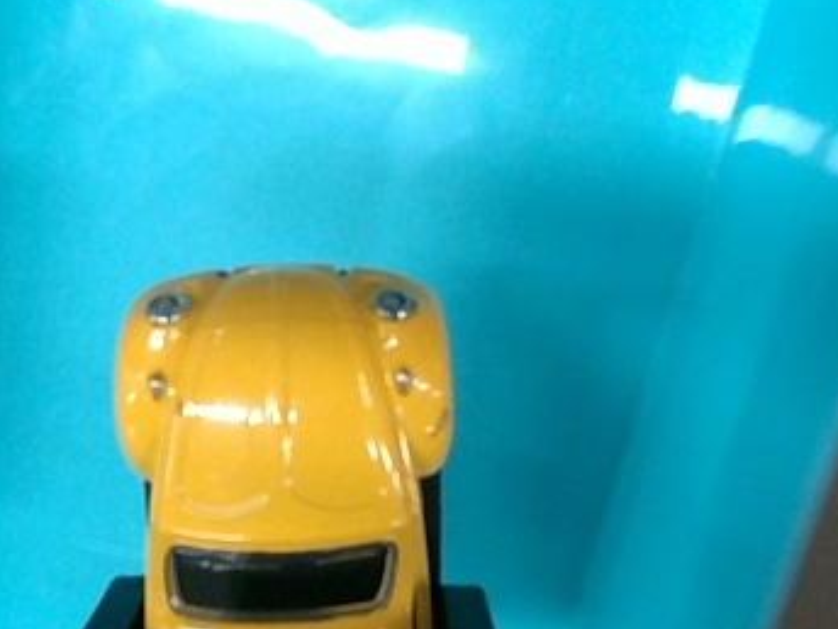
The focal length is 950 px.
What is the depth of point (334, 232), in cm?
28.4
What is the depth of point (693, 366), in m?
0.257
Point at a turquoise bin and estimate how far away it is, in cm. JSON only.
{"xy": [588, 25], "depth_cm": 26.4}
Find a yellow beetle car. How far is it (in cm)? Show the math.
Pixel: (281, 391)
Endpoints: (147, 575), (432, 575)
Apparent size = 432 - 147 = 285 px
Actual size ≈ 3.9 cm
Distance from the camera = focal length · actual size / apparent size = 950 · 3.9 / 285 = 13.0 cm
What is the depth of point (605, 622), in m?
0.287
